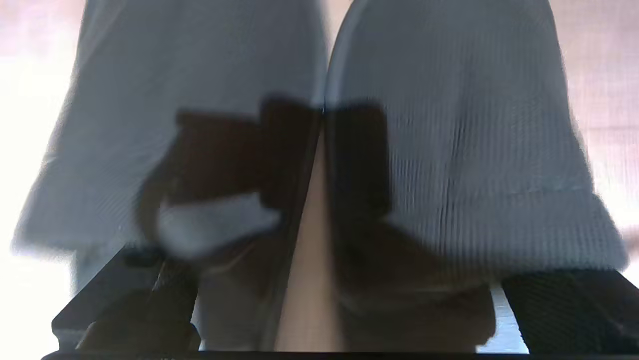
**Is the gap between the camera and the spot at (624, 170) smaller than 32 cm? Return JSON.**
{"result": true}

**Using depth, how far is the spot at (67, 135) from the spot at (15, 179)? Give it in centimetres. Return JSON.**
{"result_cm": 5.1}

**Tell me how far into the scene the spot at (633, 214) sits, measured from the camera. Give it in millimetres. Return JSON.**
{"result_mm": 143}

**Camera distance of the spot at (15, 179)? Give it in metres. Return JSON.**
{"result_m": 0.131}

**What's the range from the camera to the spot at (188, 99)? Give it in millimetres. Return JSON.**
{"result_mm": 114}

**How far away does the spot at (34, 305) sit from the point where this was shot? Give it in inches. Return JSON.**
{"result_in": 5.1}

